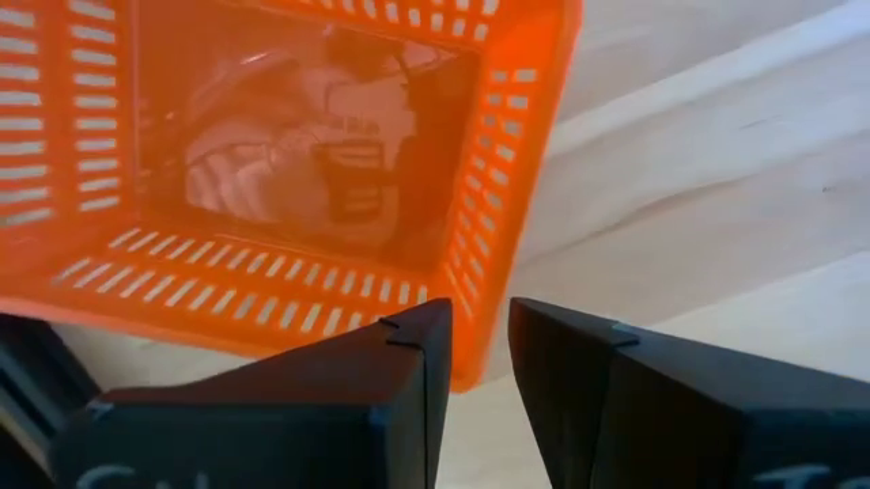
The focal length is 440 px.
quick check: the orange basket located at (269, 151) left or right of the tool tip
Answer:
left
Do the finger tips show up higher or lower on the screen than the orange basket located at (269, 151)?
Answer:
lower
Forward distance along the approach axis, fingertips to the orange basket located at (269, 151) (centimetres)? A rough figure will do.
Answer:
7 centimetres
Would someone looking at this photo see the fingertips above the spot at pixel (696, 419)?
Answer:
yes
